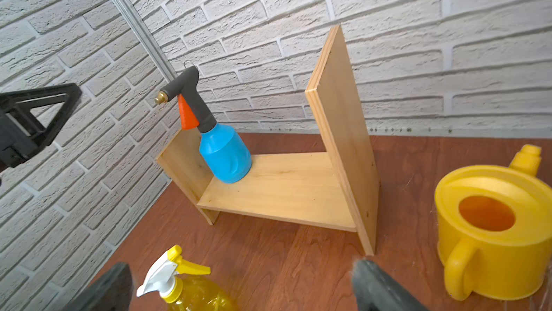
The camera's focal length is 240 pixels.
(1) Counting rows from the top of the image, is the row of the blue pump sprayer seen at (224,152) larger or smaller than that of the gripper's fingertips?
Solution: Smaller.
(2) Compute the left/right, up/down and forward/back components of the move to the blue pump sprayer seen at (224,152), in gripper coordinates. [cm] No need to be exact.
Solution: Left by 5 cm, then down by 15 cm, then forward by 37 cm.
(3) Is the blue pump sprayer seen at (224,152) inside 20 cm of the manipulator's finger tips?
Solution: No.
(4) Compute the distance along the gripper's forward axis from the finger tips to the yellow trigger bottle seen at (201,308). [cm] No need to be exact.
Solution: 16 cm.
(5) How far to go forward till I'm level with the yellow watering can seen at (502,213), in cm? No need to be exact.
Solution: 13 cm.
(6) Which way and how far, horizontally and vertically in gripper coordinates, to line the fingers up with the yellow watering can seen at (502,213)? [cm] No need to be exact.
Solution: Right by 27 cm, then down by 9 cm.
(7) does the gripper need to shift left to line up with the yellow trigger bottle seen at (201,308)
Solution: Yes.
